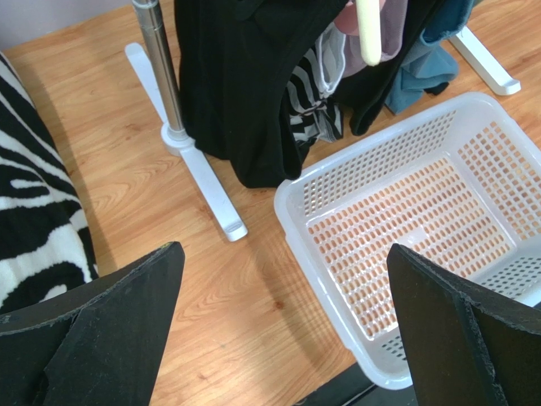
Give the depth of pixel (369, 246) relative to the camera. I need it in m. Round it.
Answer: 0.52
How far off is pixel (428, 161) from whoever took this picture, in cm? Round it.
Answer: 57
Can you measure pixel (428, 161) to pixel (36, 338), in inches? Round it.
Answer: 23
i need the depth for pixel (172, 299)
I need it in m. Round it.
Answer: 0.14
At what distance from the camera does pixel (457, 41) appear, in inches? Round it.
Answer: 25
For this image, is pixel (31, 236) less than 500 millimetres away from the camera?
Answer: yep
